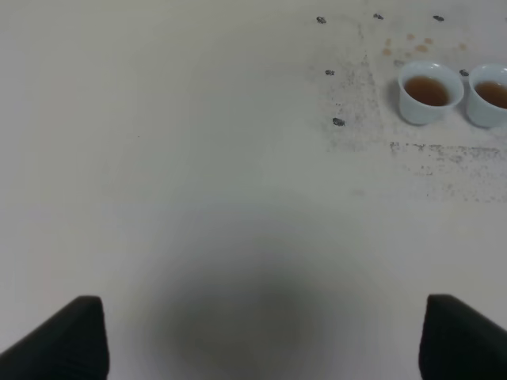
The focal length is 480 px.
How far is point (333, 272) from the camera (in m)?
0.376
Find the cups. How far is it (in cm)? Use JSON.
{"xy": [428, 90], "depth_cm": 47.9}
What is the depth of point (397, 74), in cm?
51.5
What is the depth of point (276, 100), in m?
0.478
